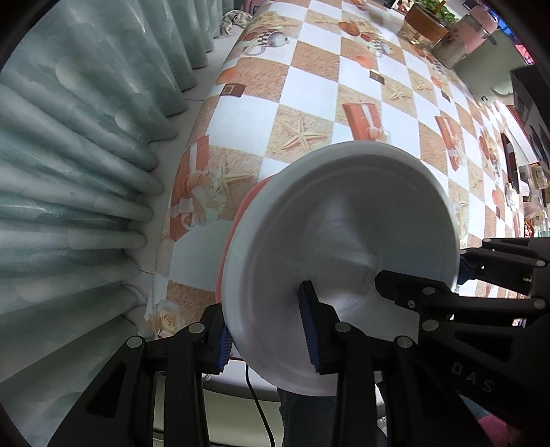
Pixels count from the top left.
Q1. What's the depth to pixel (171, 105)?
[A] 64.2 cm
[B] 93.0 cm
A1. [A] 64.2 cm

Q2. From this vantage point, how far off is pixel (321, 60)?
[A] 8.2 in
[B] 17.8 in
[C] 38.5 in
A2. [A] 8.2 in

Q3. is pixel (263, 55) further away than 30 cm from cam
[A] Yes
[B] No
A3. [B] No

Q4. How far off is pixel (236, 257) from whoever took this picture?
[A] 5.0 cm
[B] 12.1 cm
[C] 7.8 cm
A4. [C] 7.8 cm

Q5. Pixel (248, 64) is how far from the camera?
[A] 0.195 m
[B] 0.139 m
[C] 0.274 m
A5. [A] 0.195 m

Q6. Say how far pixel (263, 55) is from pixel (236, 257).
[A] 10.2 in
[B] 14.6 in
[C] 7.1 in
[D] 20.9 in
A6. [A] 10.2 in

